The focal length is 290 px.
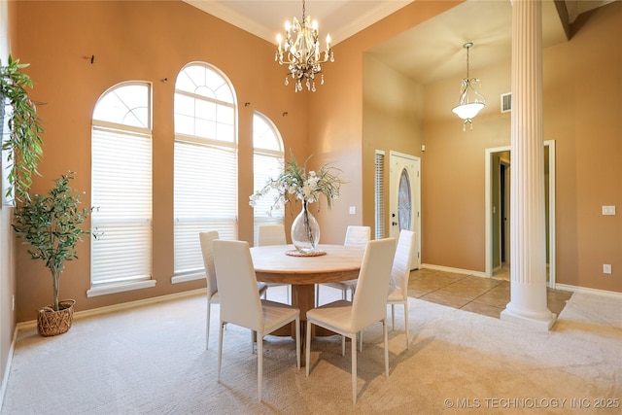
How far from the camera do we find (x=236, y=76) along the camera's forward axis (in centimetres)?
437

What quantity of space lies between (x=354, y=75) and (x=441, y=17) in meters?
1.35

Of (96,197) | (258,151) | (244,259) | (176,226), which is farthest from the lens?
(258,151)

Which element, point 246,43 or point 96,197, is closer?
point 96,197

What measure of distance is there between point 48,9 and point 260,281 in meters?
3.47

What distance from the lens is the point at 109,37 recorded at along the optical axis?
3.29 metres

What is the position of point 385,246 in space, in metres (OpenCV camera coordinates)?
(0.47, 0.25, 1.87)

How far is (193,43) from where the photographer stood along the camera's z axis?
3.93m

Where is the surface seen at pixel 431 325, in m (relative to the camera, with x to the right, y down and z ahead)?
(1.19, 1.17, 2.92)

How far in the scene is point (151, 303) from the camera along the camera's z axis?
11.6 feet

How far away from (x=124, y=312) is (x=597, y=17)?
6.95 metres

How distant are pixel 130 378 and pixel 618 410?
3.02 m

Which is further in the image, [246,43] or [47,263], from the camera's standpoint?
[246,43]

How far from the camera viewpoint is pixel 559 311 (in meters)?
3.31

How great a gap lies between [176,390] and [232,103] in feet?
12.2

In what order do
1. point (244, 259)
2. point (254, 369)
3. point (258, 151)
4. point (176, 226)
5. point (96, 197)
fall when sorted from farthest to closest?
point (258, 151) > point (176, 226) > point (96, 197) > point (254, 369) > point (244, 259)

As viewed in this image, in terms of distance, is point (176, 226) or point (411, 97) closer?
point (176, 226)

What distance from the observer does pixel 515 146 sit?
3027 millimetres

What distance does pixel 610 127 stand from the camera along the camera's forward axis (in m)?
3.82

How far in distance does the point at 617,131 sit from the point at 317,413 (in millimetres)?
4914

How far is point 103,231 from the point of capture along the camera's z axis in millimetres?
3295

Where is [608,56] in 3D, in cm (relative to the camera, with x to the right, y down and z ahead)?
(389, -197, 384)

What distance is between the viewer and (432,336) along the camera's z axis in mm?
2654
